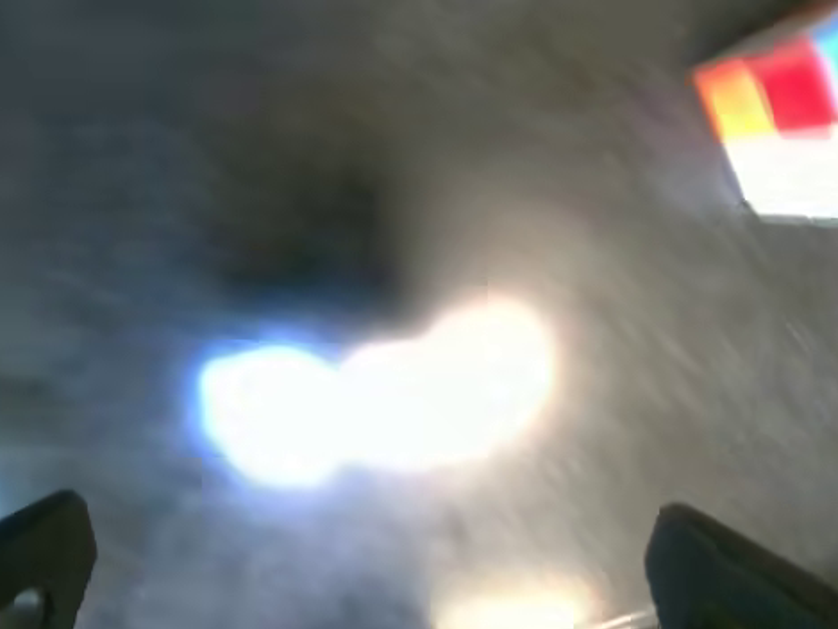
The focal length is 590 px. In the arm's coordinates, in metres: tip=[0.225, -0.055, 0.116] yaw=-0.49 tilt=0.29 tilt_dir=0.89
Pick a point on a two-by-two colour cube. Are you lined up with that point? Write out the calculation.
Two-by-two colour cube: pixel (824, 92)
Spot straight below the gripper: (357, 350)
Offset right in the image ≈ 0.119 m
Offset up in the image ≈ 0.083 m
Image right, in the arm's axes = (cos(yaw), sin(yaw)) = (cos(-0.49), sin(-0.49)) = (0.882, -0.471)
Image up, in the arm's axes = (-sin(yaw), cos(yaw)) = (0.471, 0.882)
Move = offset right · image right + offset up · image up = 0.119 · (0.882, -0.471) + 0.083 · (0.471, 0.882) = (0.144, 0.017) m
Goal = tip + move = (0.225, -0.055) + (0.144, 0.017) = (0.369, -0.038) m
Distance to move = √(0.144² + 0.017²) = 0.145 m
Lined up (within 0.02 m)? 0.145 ≥ 0.02, so no
